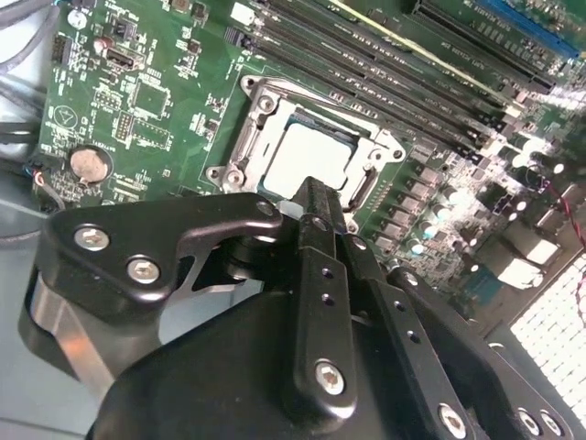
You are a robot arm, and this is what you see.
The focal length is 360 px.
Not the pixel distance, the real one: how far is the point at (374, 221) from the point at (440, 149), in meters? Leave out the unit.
0.060
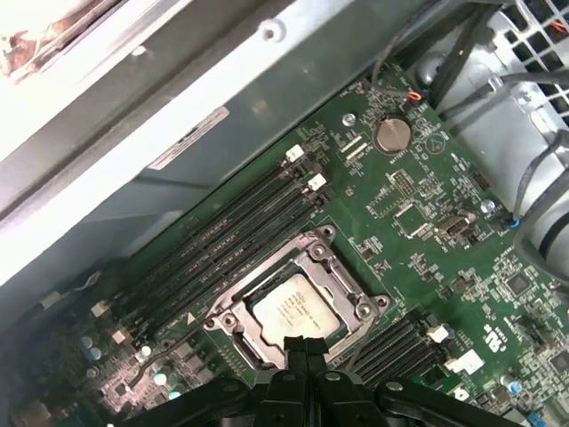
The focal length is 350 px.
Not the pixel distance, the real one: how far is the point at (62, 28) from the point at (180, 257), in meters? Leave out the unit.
0.173
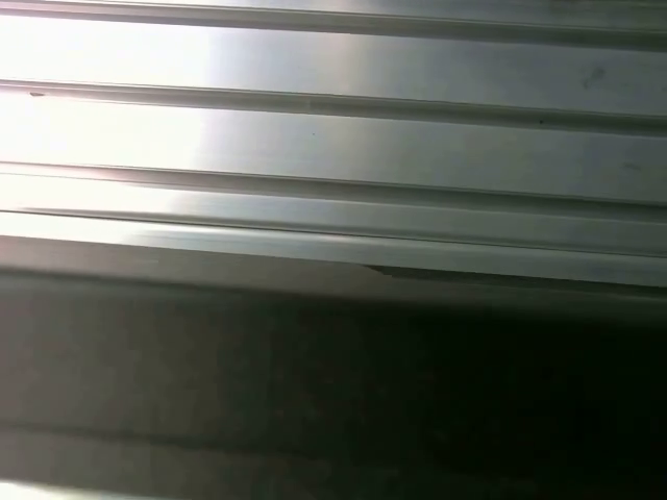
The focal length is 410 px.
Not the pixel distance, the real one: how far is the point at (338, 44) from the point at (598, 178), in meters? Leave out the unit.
0.142
